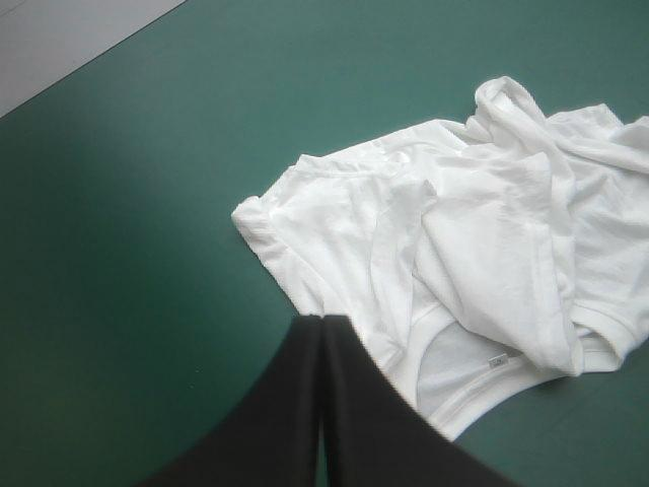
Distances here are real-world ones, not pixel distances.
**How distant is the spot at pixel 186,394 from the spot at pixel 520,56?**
479 mm

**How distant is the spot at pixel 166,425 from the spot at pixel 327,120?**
336 mm

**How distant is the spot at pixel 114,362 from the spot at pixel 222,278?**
121 mm

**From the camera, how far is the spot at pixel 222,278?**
482 mm

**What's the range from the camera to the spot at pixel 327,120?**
547 mm

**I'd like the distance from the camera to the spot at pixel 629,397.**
387 mm

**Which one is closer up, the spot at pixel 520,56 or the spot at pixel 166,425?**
the spot at pixel 166,425

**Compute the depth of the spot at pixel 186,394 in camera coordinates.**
438 mm

